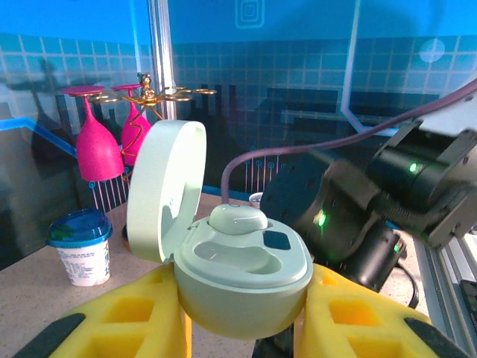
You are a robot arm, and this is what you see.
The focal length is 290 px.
### Imagine wiping the image blank with a sideways stroke beginning at the right border. Does the cup vanish ahead of the centre point?
no

### If the rounded pale bud were perfectly sharp in this shot, would any blur on the cup come from it being behind the focus or in front of the focus?
behind the focus

### In standard image pixel coordinates, would the check x(the cup) > x(the rounded pale bud) pass?
no

### If the camera focused exactly on the rounded pale bud, would the cup be blurred because it lies in front of the focus or behind the focus?
behind the focus

